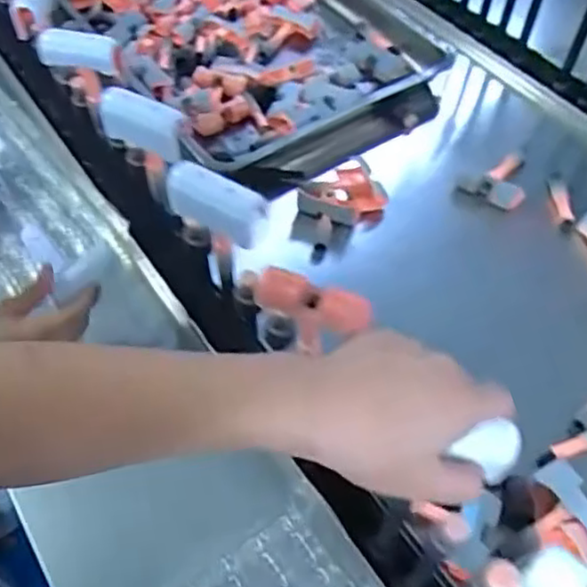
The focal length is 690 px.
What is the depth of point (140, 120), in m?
0.564
